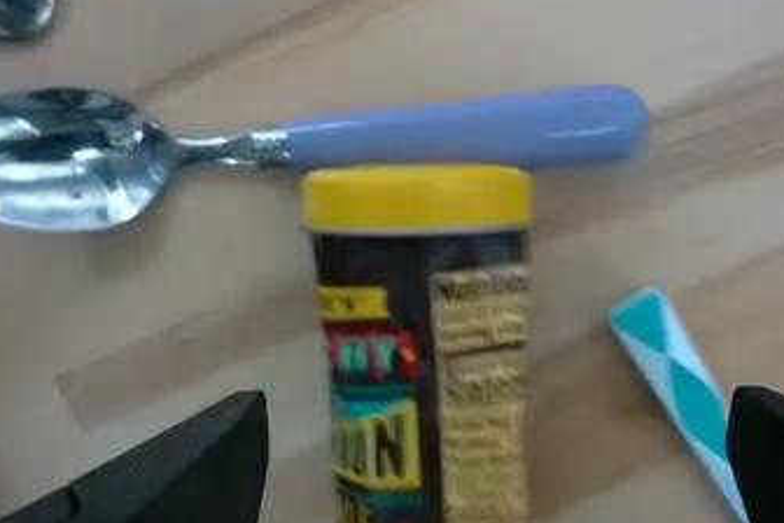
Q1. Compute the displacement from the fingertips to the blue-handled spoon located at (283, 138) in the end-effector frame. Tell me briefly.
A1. 5 cm to the left, 3 cm up and 9 cm forward.

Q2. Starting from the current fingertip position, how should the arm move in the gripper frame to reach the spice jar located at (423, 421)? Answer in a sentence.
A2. It's 1 cm to the left, 2 cm down and 4 cm forward.

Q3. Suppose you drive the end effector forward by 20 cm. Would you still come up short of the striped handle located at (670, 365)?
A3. No.

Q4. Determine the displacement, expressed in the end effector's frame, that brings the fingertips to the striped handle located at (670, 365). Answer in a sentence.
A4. The hand-frame displacement from the fingertips to the striped handle located at (670, 365) is 5 cm to the right, 3 cm down and 7 cm forward.

